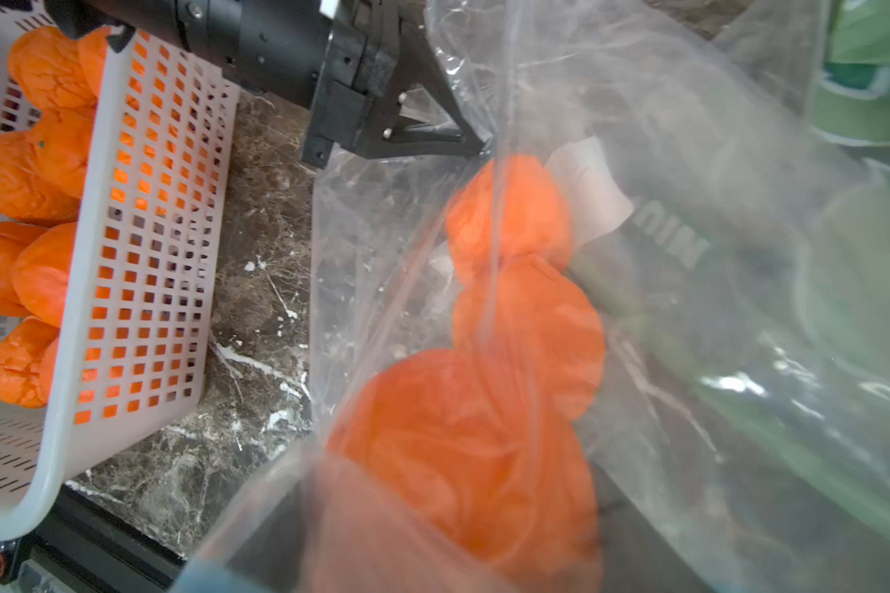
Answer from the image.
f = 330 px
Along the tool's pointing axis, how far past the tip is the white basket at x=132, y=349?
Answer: Around 10.1 centimeters.
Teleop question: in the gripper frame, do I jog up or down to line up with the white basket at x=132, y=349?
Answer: Down.
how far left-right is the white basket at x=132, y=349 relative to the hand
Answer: Left: 19.6 centimeters.
